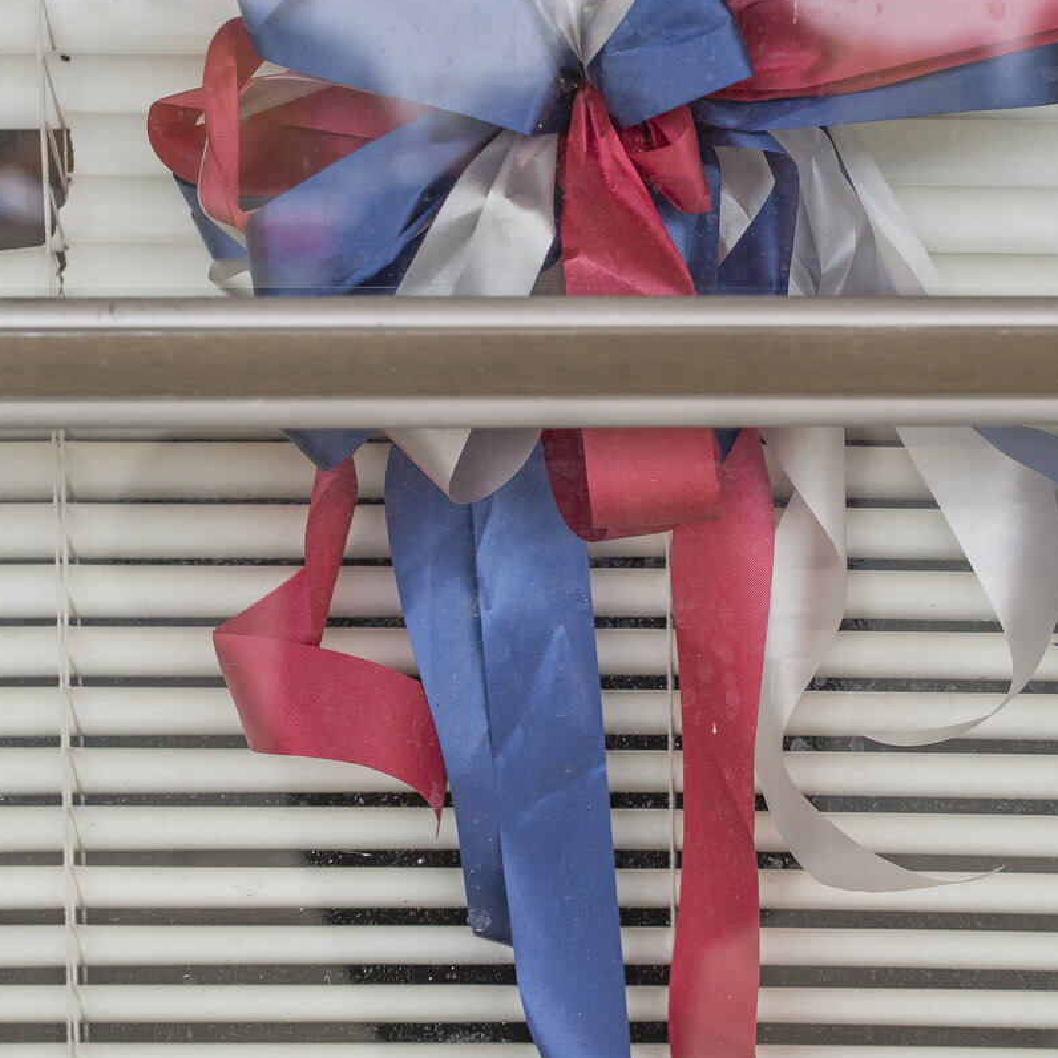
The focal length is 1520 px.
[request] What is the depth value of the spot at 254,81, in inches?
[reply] It's roughly 19.7 inches from the lens.
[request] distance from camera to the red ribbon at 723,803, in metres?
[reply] It's about 0.529 metres away.
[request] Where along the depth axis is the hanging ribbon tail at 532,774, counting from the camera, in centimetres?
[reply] The depth is 51.3 centimetres.
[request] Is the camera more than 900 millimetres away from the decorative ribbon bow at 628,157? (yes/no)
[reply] no
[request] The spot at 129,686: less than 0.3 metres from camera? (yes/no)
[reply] no
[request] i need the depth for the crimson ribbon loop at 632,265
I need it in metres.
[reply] 0.484 metres or so.
